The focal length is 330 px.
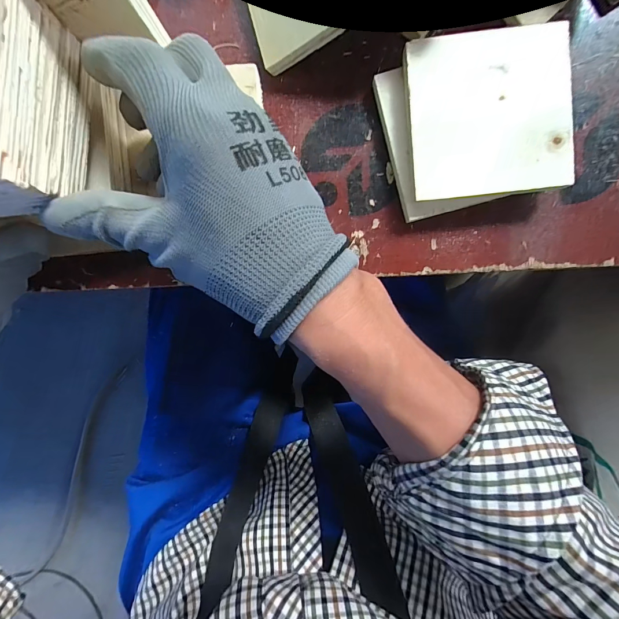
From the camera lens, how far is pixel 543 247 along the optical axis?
212mm

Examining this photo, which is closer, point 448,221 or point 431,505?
point 431,505

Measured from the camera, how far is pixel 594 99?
20.4cm

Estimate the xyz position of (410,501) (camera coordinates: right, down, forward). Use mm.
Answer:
(53, 101, 175)

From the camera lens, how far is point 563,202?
0.210 metres

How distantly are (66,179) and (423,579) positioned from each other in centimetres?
34.8

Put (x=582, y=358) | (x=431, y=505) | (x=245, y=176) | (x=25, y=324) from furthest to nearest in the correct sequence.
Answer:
(x=25, y=324) → (x=582, y=358) → (x=431, y=505) → (x=245, y=176)

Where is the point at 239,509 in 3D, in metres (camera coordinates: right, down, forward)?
(-0.062, 0.176, 0.290)

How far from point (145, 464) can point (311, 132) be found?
13.97 inches

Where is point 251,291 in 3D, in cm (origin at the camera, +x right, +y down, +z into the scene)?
(-2.5, -0.8, 14.3)

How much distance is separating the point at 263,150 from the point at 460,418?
15.2 cm

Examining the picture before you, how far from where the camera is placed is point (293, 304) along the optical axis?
14.0cm

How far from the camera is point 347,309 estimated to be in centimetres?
15.0

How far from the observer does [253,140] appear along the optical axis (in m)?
0.137

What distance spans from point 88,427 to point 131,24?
1.040 m

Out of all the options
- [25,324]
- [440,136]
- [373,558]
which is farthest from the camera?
[25,324]

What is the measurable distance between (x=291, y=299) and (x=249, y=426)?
25.4cm

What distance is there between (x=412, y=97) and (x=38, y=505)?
4.500 feet

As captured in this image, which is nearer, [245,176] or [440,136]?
[245,176]

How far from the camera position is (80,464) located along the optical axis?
91.4 centimetres

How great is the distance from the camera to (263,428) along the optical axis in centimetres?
35.2

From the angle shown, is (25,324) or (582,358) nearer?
(582,358)

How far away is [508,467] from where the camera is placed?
0.150 m
